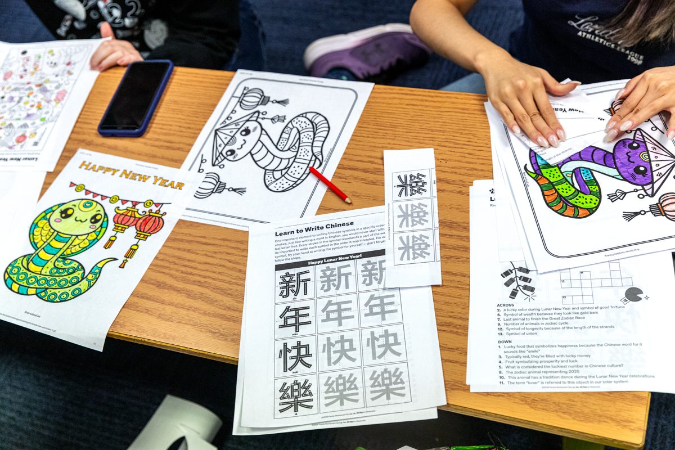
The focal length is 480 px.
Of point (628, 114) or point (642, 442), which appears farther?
point (628, 114)

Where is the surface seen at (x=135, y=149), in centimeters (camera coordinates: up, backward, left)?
(12, -75, 32)

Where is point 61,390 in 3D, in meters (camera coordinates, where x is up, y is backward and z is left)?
(-0.38, -1.08, 0.63)

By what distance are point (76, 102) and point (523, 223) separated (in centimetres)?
75

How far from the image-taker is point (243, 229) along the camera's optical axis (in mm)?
642

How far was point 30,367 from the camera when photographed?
1.10 meters

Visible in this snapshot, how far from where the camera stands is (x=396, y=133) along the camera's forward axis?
0.69 m

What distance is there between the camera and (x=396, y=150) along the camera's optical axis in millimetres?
676

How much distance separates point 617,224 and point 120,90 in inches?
30.6

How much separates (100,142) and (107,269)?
0.82 ft

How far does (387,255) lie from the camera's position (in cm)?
59

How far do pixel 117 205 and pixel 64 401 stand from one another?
0.64 meters

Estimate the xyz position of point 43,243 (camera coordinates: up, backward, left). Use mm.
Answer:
(-26, -667, 410)

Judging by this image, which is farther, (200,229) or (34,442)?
(34,442)

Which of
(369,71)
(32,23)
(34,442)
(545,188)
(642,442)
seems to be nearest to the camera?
(642,442)

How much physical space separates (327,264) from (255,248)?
100 millimetres

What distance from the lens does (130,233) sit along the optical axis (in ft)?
2.17

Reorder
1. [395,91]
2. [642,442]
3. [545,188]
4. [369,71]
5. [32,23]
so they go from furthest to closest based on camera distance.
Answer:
[32,23] → [369,71] → [395,91] → [545,188] → [642,442]

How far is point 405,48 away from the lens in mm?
1452

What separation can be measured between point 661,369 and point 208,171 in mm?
604

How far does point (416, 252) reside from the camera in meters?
0.58

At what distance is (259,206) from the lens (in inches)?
25.9

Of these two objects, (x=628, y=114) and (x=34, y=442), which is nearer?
(x=628, y=114)
